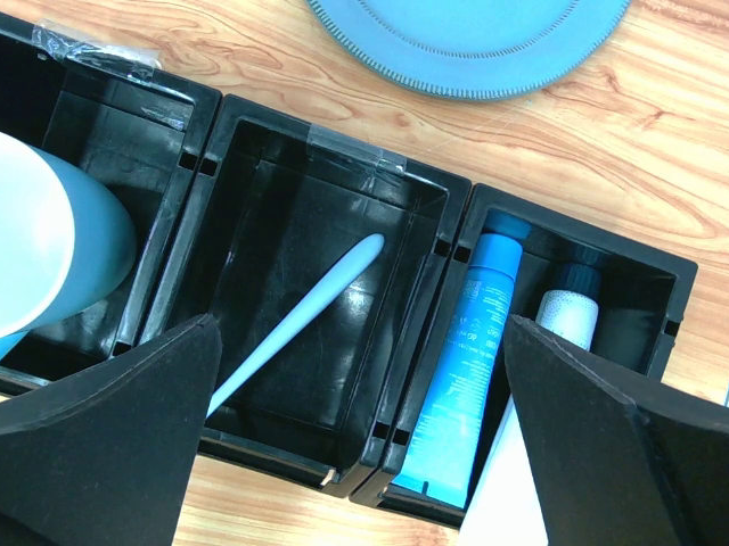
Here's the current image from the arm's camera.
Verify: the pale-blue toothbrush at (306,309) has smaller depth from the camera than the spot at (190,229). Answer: no
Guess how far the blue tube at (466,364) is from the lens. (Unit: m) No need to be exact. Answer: 0.26 m
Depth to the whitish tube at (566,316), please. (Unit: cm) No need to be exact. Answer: 28 cm
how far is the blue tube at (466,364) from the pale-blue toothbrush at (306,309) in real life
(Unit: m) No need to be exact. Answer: 0.09 m
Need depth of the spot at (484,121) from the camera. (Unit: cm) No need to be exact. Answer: 31 cm
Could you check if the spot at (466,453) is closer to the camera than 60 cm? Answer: yes
